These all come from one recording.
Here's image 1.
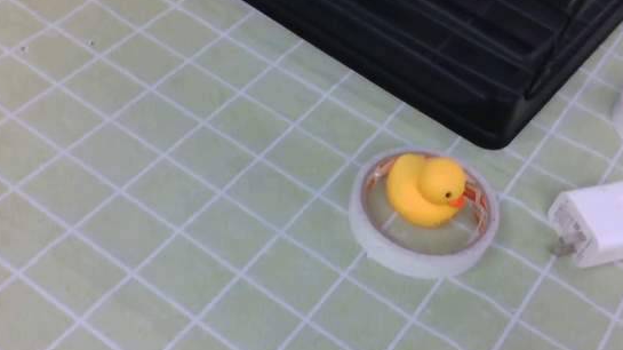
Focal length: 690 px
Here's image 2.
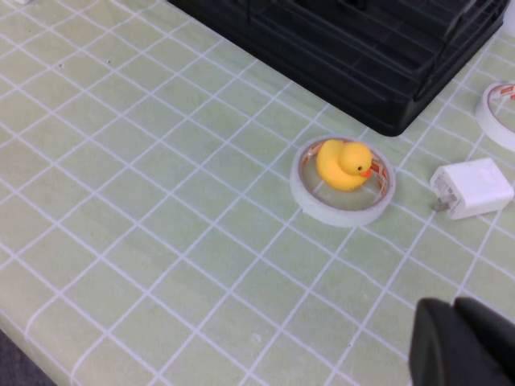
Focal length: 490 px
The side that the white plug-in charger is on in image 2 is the right.
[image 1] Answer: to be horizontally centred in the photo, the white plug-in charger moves left.
